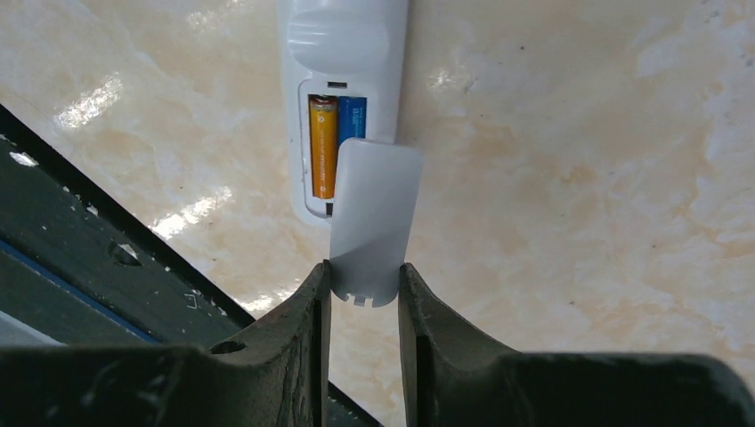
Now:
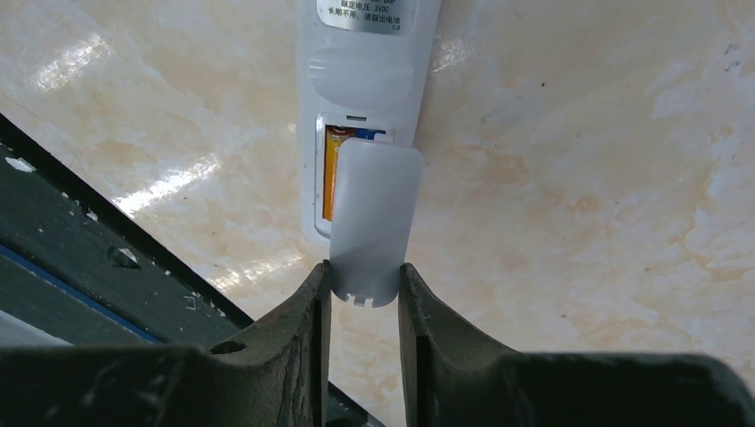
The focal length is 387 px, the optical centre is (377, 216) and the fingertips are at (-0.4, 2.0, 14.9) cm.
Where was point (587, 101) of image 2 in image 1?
[568, 64]
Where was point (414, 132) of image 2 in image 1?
[396, 99]
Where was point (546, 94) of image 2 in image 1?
[526, 58]
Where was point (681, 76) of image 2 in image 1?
[661, 31]
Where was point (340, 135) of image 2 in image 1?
[323, 105]
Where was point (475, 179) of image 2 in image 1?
[464, 153]
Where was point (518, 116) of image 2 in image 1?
[501, 83]
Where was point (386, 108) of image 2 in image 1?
[366, 72]
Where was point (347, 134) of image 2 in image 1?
[330, 103]
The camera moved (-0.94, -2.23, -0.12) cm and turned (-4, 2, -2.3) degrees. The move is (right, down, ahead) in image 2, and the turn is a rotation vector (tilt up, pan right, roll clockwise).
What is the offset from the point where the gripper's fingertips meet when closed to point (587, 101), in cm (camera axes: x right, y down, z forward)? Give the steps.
Match in image 1: (568, 64)
Lens distortion: small
Without the rotation = (568, 64) rotated by (4, -2, 2.3) degrees = (563, 43)
Disparity in y = 43 − 101 = -58 px
Pixels from centre = 43 − 216 = -173 px
Depth = (focal length × move down − pixels from centre × move ahead) / disparity = (387 × (-2.23) − (-173) × (-0.12)) / (-58) = (-863.01 − 20.76) / (-58) = -883.77 / (-58) = 15.2 cm
Right of the camera = (x − centre x) × depth / focal length = (587 − 377) × 15.2 / 387 = 8.2 cm
Down from the camera = (y − centre y) × depth / focal length = (101 − 216) × 15.2 / 387 = -4.5 cm
Offset = (right, down, depth) − fingertips = (8.2, -4.5, 15.2) − (-0.4, 2.0, 14.9) = (8.6, -6.5, 0.3) cm
Between the fingers? no
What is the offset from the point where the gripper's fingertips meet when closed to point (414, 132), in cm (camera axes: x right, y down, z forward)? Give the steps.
Match in image 1: (396, 99)
Lens distortion: small
Without the rotation = (396, 99) rotated by (4, -2, 2.3) degrees = (388, 70)
Disparity in y = 70 − 132 = -62 px
Pixels from centre = 70 − 216 = -146 px
Depth = (focal length × move down − pixels from centre × move ahead) / disparity = (387 × (-2.23) − (-146) × (-0.12)) / (-62) = (-863.01 − 17.52) / (-62) = -880.53 / (-62) = 14.2 cm
Right of the camera = (x − centre x) × depth / focal length = (414 − 377) × 14.2 / 387 = 1.4 cm
Down from the camera = (y − centre y) × depth / focal length = (132 − 216) × 14.2 / 387 = -3.1 cm
Offset = (right, down, depth) − fingertips = (1.4, -3.1, 14.2) − (-0.4, 2.0, 14.9) = (1.8, -5.1, -0.7) cm
Between the fingers? no
